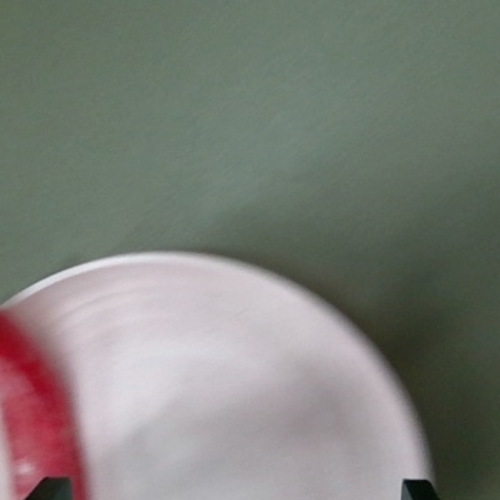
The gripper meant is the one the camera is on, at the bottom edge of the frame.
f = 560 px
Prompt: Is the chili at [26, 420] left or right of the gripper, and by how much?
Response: That's 0.081 meters to the left.

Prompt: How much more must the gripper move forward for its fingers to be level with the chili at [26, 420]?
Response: Still 0.039 meters.

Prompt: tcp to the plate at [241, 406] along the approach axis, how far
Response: 0.057 meters in the pointing direction.

